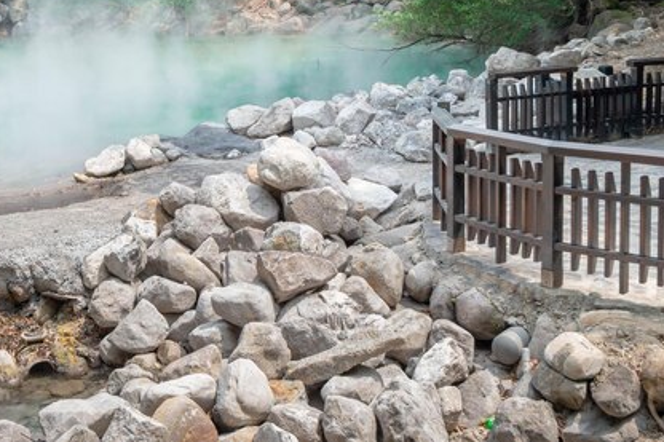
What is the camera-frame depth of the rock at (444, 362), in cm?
550.8
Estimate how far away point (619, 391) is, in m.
4.90
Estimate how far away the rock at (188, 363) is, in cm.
587.1
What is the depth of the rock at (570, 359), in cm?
496.1
